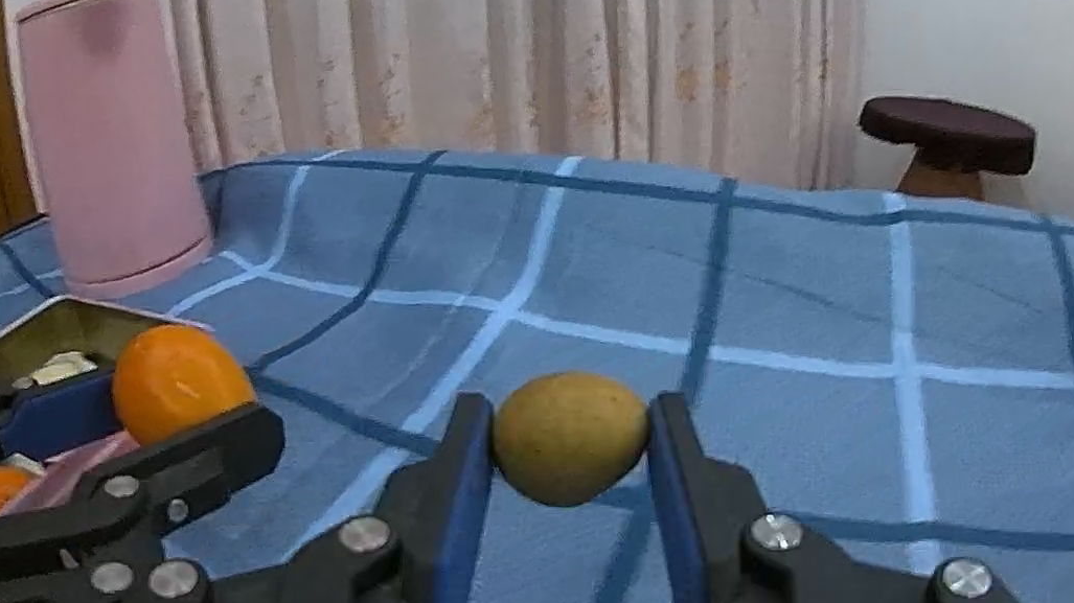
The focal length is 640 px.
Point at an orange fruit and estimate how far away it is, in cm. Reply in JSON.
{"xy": [179, 378], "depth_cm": 12.9}
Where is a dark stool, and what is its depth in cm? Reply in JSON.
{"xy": [963, 143], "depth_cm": 163.1}
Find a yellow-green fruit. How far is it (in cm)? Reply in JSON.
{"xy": [569, 435], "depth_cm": 10.8}
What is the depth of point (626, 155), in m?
1.623
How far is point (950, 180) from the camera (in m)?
1.761
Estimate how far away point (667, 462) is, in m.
0.098
